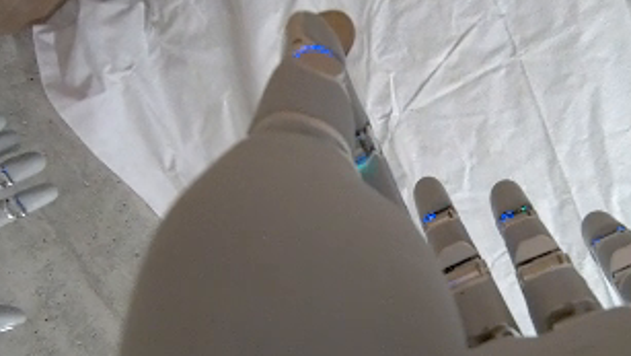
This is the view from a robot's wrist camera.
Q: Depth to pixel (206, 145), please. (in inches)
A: 32.9 in
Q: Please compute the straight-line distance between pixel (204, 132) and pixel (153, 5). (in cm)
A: 19.4 cm
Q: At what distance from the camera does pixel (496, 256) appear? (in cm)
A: 64.9 cm
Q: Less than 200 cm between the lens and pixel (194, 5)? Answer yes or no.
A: Yes
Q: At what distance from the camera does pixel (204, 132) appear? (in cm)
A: 82.7 cm
